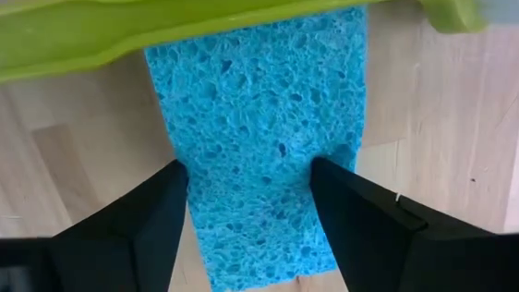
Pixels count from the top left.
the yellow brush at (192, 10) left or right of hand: left
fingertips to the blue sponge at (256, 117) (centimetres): 2.5
